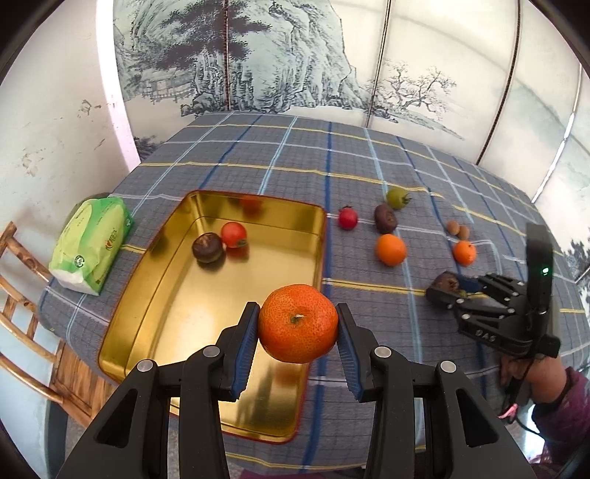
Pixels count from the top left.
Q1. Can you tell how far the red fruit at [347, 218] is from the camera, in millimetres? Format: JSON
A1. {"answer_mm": 289}

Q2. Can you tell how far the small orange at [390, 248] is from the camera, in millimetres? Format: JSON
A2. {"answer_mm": 249}

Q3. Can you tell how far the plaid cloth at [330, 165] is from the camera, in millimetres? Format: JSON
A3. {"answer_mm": 412}

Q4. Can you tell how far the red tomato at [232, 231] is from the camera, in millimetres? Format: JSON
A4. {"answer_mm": 249}

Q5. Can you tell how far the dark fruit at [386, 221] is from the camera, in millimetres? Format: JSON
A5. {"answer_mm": 287}

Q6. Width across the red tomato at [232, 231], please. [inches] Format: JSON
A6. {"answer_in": 1.2}

